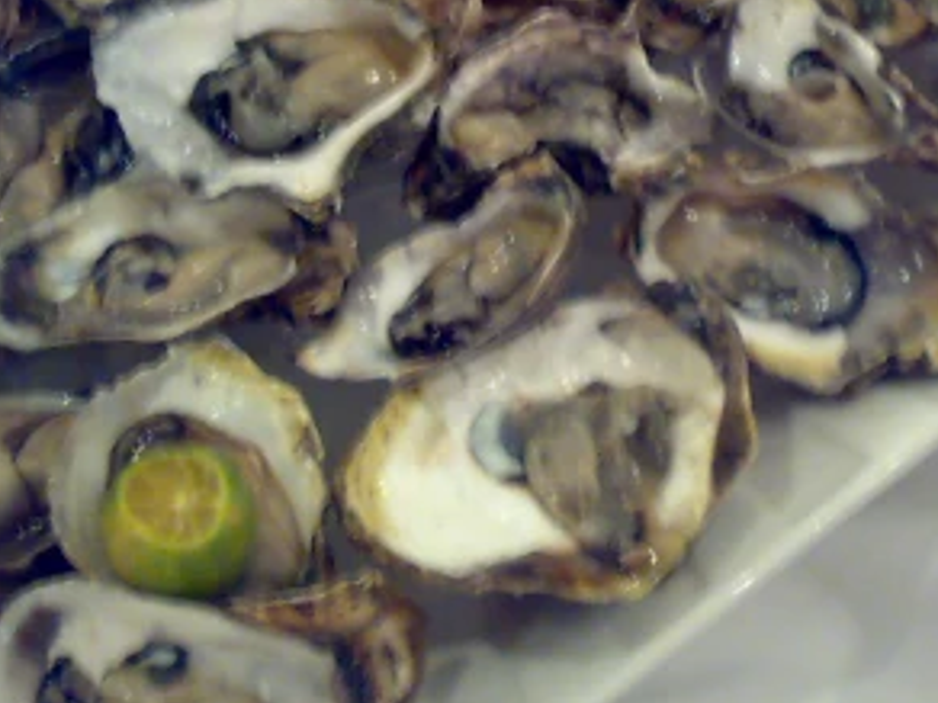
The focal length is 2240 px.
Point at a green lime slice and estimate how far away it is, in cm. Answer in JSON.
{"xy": [181, 521], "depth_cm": 35.4}
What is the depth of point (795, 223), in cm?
40.8
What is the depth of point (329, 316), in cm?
38.9
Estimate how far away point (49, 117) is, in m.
0.43
